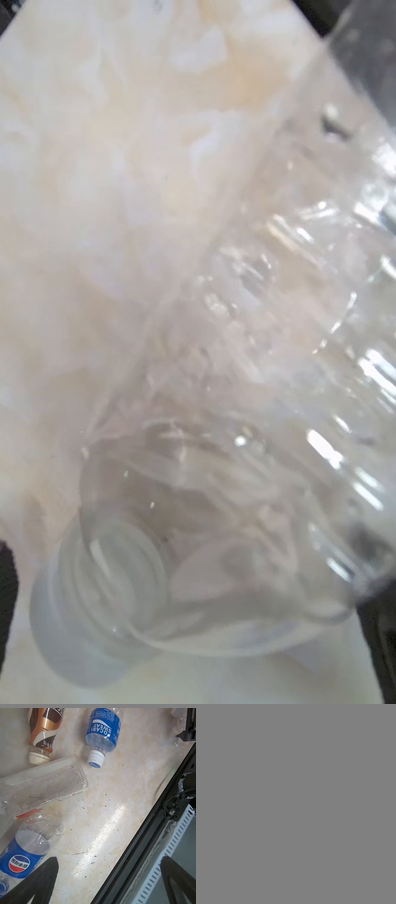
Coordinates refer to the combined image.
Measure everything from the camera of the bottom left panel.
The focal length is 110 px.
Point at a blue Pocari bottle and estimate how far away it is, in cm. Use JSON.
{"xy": [102, 732], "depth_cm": 19.1}
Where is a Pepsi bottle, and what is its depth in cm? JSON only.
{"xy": [21, 857], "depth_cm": 16.0}
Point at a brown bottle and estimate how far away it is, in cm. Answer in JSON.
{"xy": [44, 730], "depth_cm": 18.4}
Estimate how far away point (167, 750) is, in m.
0.310
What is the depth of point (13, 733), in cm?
20.3
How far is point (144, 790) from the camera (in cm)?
28.9
